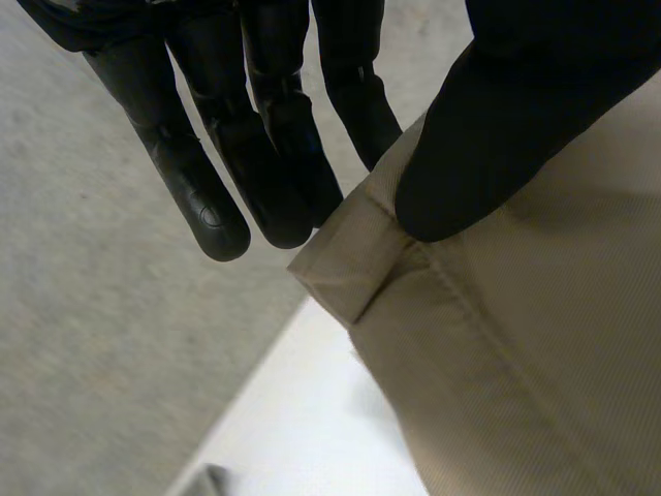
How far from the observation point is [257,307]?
1.934 ft

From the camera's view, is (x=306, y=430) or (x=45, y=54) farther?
(x=45, y=54)

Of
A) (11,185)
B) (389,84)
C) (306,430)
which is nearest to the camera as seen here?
(306,430)

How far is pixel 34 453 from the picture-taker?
49.1 centimetres

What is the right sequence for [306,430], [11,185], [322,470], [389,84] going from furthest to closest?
[389,84] → [11,185] → [306,430] → [322,470]

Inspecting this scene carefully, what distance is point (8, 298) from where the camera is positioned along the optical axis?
482 millimetres

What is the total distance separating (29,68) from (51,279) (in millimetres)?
259

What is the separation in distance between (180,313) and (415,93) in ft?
1.69

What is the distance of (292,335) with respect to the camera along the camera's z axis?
1.756 ft

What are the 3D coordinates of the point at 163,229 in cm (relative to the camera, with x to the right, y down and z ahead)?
(-22.6, -2.9, 54.5)

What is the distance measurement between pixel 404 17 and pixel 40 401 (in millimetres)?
776

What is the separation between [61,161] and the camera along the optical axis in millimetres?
502

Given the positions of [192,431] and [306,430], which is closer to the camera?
[306,430]

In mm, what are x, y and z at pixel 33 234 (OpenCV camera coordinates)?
(-364, -21, 491)

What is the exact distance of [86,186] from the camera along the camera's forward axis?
51.2 centimetres

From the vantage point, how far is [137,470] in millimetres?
531

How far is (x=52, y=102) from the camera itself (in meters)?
0.50

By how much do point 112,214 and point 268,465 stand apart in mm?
369

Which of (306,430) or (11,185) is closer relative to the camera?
(306,430)

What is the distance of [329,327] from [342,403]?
0.13 meters

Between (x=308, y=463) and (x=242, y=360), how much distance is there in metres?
0.29

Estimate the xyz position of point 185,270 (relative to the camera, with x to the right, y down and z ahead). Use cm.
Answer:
(-20.0, 2.6, 55.4)

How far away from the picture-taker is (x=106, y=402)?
51.9 centimetres
